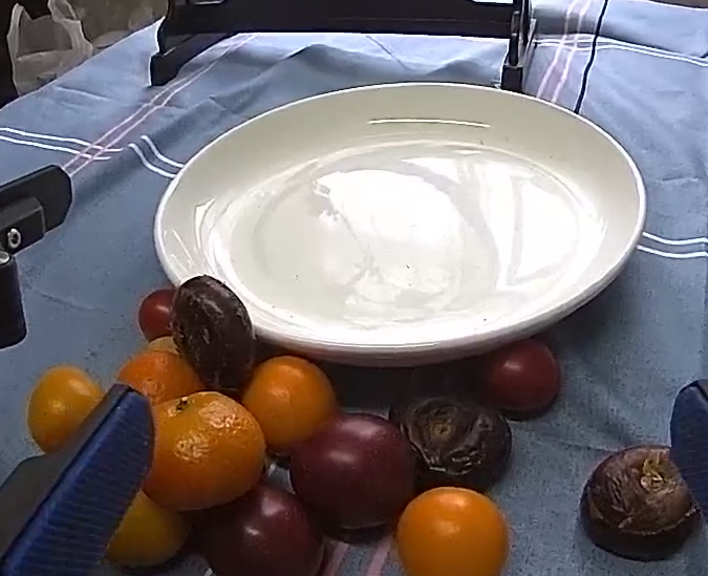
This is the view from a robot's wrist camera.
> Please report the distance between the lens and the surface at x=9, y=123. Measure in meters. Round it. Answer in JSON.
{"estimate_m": 0.52}
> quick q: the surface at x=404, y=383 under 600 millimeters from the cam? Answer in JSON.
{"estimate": true}
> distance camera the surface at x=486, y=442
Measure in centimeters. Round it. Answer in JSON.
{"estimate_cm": 22}
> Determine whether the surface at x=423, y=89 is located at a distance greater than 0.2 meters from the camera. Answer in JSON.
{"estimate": true}
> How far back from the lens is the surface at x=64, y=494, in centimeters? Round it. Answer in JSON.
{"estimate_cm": 9}
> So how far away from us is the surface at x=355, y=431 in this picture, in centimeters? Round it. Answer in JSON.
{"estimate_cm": 21}
